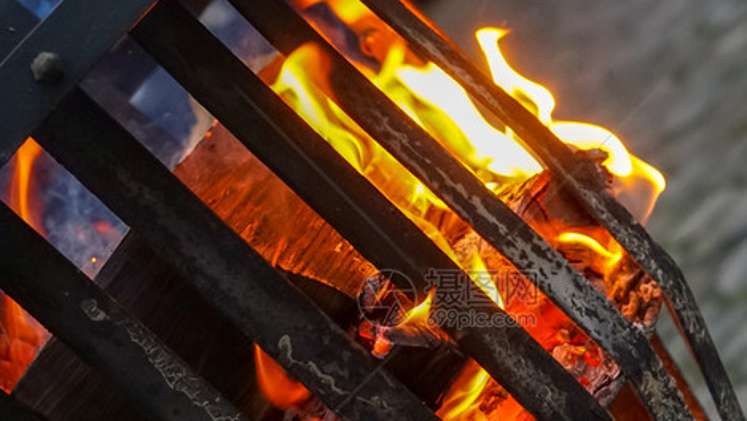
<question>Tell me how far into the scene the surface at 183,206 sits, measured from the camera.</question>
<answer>861 mm.</answer>
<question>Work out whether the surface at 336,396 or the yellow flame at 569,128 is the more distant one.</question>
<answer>The yellow flame at 569,128.</answer>
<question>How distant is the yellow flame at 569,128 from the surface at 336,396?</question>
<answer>284 mm.</answer>
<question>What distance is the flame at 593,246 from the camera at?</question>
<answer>1005 mm.</answer>
